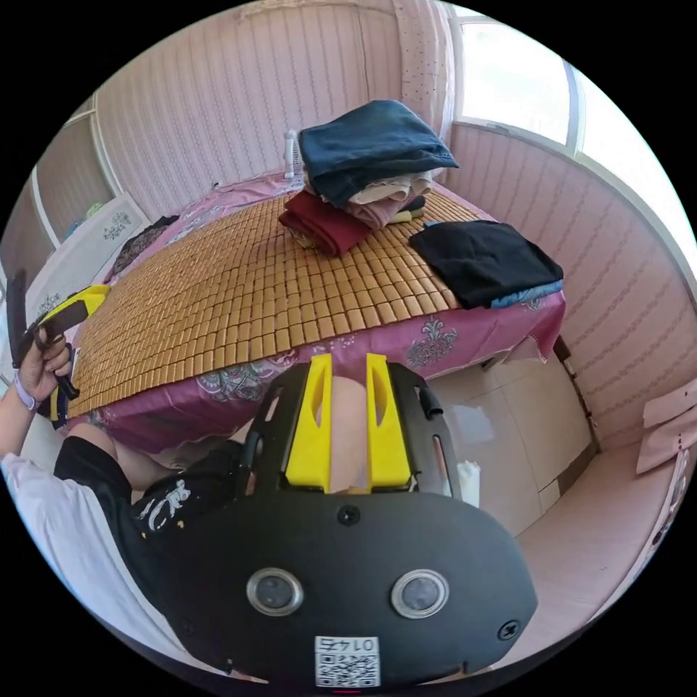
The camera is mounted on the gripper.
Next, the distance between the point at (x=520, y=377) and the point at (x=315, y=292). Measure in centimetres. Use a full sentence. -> As the crow flies, the point at (x=520, y=377) to the point at (x=315, y=292) is 117.4cm.
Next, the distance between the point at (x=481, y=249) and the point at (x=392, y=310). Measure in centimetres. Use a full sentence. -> As the crow flies, the point at (x=481, y=249) to the point at (x=392, y=310) is 28.5cm.
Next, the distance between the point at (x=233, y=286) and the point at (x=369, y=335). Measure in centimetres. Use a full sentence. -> As the crow flies, the point at (x=233, y=286) to the point at (x=369, y=335) is 39.2cm.
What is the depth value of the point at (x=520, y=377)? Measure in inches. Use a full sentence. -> From the lens, the point at (x=520, y=377) is about 35.6in away.
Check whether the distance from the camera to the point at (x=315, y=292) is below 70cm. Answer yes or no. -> Yes
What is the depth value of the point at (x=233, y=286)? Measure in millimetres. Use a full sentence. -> The point at (x=233, y=286) appears at a camera distance of 476mm.
